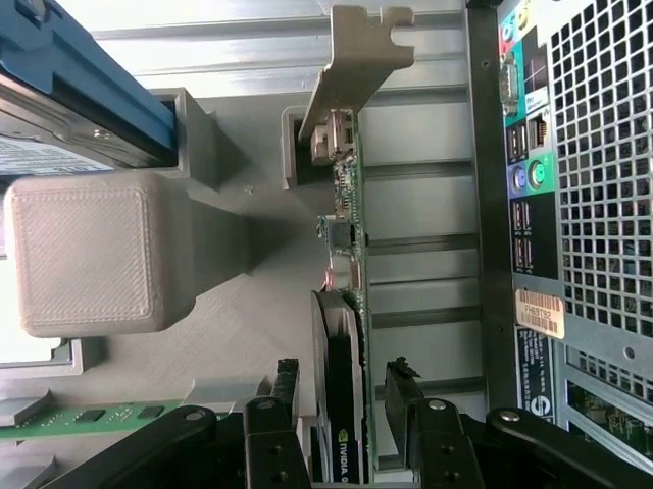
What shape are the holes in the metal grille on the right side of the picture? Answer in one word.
Square
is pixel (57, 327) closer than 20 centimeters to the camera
Yes
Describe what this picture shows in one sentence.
A black gripper reaches toward a graphics card standing on a grey surface, with computer hardware and a metal grille to the right and a beige block and a blue item to the left.
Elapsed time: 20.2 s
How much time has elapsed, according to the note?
20.2 seconds
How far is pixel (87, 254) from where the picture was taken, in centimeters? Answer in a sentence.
I'd estimate 6.9 centimeters.
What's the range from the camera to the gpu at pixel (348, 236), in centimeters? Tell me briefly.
13.8 centimeters from the camera.
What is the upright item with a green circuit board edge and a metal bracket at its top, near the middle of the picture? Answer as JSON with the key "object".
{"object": "graphics card"}
